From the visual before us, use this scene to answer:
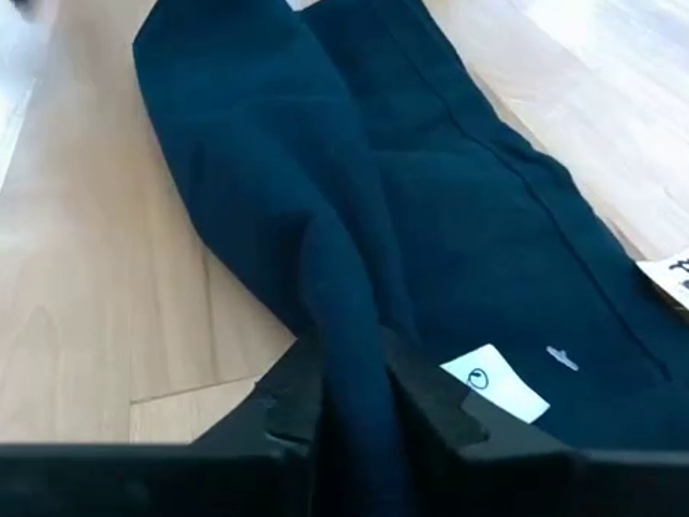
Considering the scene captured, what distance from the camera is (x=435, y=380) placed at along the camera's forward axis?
3.09 inches

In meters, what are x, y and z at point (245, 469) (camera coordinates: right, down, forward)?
(-0.007, 0.015, 0.034)

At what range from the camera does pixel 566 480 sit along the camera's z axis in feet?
0.130

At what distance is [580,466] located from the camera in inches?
1.50

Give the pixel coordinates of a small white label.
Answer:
(488,382)

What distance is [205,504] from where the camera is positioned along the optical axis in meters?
0.035

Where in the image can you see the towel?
(351, 342)

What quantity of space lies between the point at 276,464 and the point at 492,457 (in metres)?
0.030

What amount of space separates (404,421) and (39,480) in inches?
2.23

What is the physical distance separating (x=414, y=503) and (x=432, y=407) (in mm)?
18

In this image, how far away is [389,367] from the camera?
0.086 meters

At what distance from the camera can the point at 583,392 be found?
13.8 cm

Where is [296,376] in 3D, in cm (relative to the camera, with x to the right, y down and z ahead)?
(-0.8, 1.9, 7.7)

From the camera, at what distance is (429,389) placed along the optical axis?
0.247ft

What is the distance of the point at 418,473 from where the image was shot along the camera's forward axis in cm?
7.2

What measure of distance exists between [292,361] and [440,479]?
1.23 inches
